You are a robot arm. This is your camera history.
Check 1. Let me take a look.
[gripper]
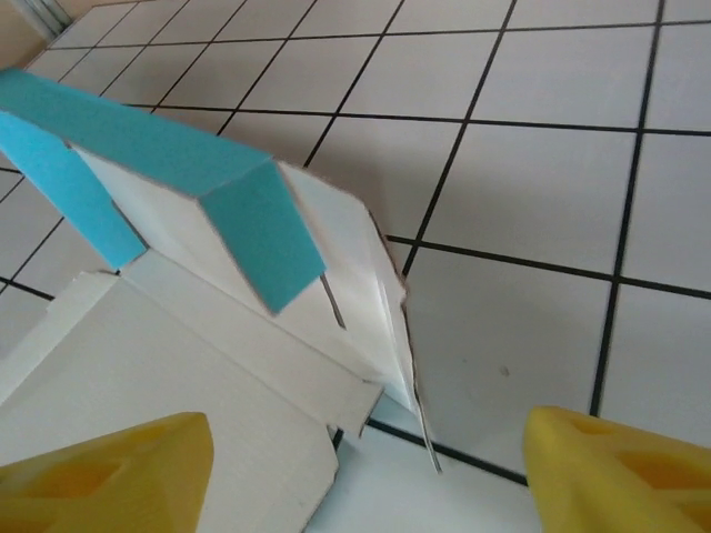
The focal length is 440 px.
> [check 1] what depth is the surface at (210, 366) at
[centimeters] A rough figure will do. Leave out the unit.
24
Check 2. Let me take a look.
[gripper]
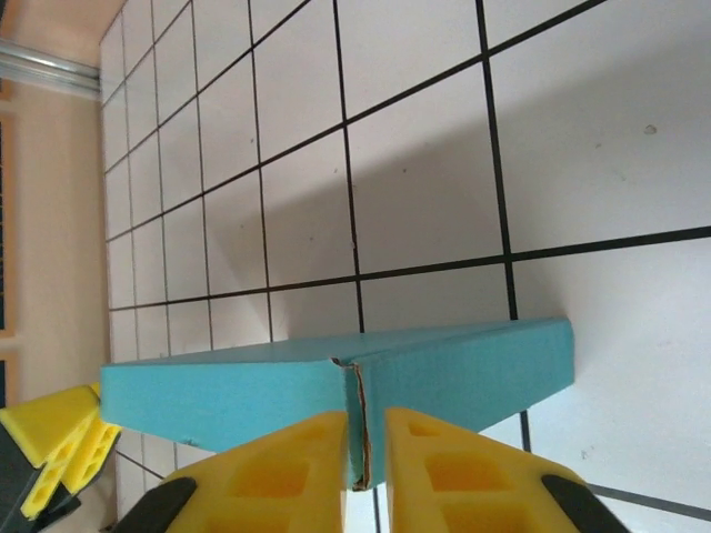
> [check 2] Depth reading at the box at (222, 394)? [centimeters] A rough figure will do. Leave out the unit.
13
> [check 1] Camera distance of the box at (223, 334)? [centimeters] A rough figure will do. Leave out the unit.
25
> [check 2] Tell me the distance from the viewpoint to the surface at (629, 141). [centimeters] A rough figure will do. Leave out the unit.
17
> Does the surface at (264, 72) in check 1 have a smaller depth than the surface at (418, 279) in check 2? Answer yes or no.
No
